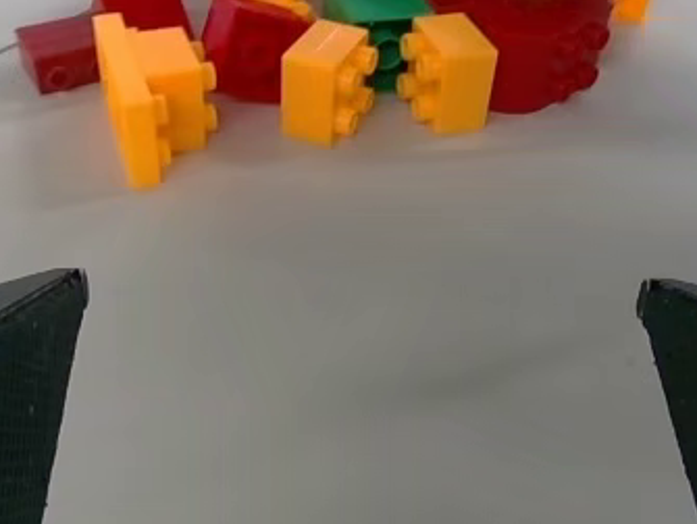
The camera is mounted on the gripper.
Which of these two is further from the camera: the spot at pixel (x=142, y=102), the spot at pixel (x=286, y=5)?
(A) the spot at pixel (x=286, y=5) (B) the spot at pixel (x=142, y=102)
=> A
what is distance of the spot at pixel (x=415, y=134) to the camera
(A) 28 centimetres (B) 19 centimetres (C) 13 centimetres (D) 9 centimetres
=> A
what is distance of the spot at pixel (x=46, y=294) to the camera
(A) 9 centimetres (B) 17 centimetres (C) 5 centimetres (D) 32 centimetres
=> A
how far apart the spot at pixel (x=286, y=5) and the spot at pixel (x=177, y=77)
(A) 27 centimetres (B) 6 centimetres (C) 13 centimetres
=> B
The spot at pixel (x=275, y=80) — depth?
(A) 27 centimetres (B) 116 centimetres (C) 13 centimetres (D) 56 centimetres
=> A
